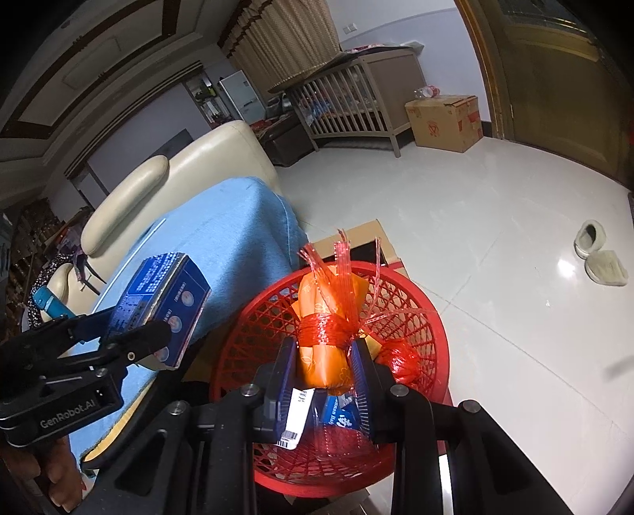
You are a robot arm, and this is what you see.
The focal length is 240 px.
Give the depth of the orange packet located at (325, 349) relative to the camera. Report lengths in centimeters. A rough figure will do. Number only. 11
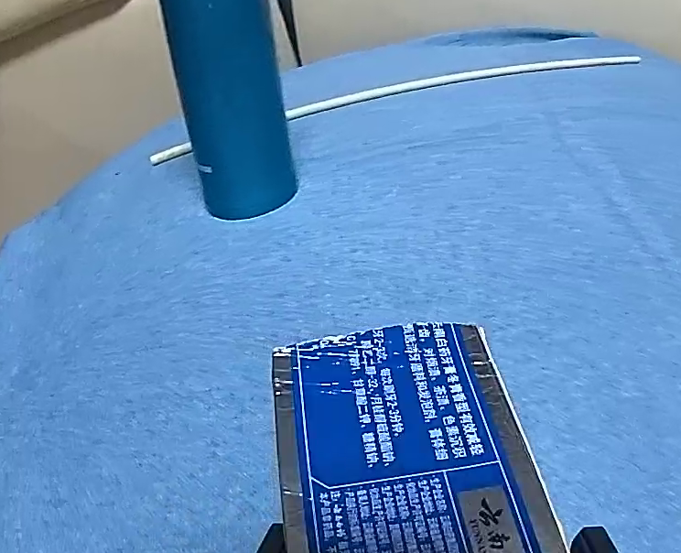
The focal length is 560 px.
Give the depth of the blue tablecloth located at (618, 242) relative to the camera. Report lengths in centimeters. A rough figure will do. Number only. 31
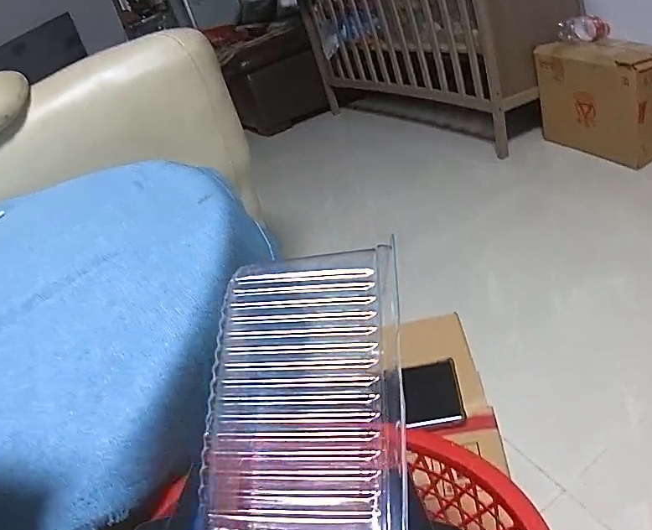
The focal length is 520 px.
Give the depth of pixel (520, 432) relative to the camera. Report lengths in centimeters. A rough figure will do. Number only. 87
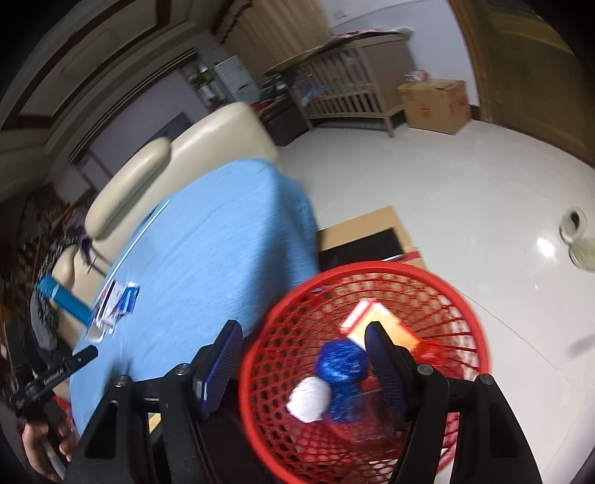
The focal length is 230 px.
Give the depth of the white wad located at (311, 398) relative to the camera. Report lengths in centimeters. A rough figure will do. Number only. 23
